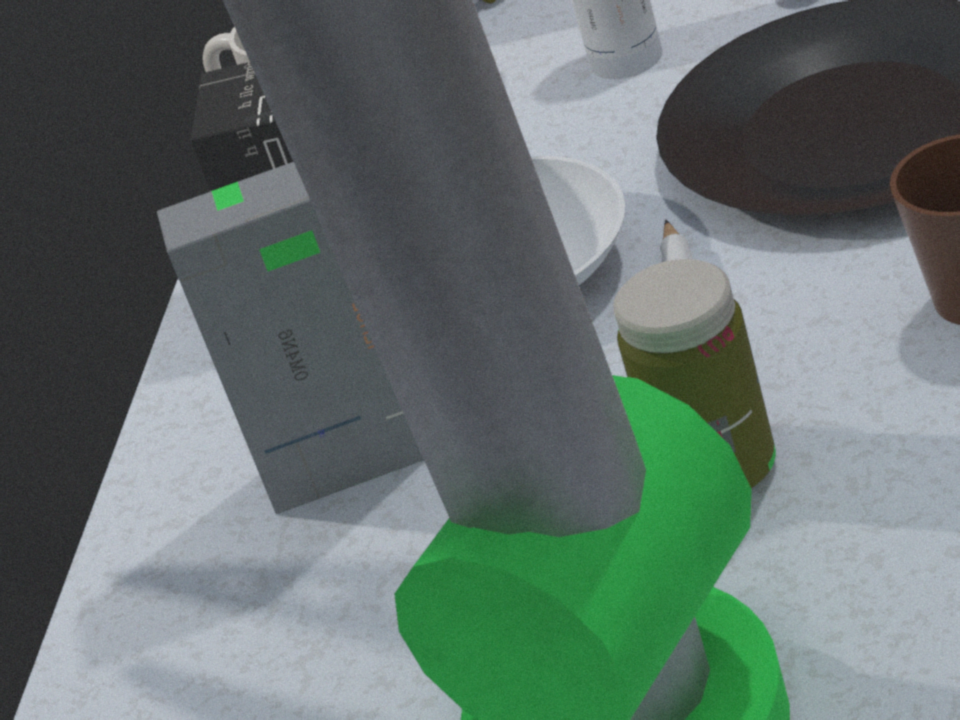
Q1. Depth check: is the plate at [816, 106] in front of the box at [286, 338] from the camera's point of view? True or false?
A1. false

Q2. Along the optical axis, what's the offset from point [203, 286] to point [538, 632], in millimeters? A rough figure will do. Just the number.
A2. -223

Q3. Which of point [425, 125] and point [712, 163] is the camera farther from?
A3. point [712, 163]

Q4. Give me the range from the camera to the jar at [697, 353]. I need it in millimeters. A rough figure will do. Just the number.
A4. 1108

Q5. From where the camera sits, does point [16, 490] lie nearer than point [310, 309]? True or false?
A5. false

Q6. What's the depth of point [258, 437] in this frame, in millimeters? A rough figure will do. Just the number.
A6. 1217

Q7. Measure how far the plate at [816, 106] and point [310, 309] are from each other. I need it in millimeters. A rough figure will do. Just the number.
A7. 379

